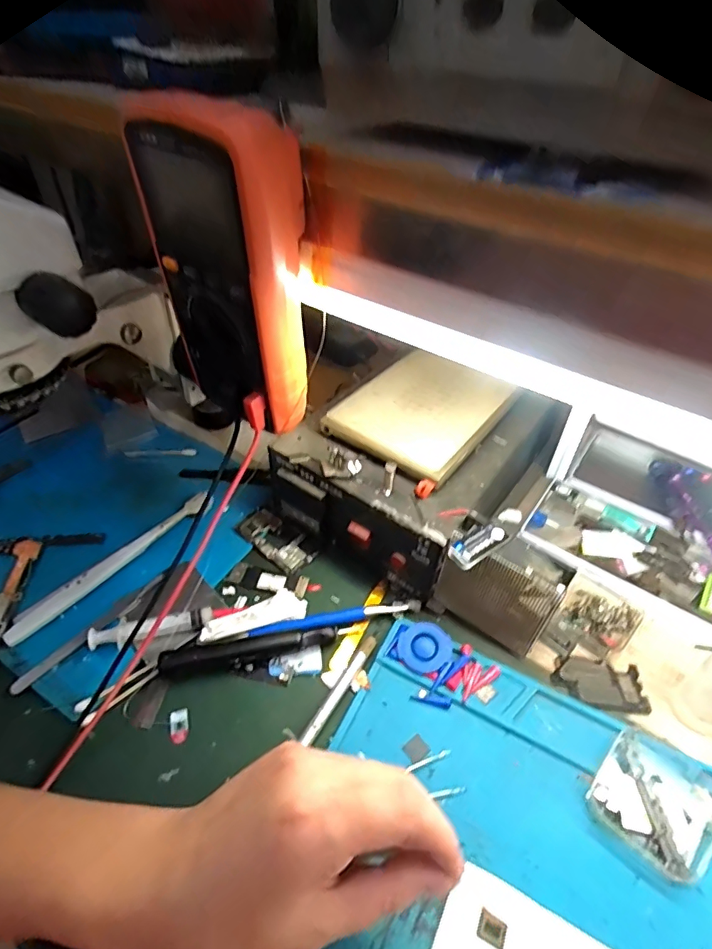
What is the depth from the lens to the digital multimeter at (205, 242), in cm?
28.7
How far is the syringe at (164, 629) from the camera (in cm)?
36.4
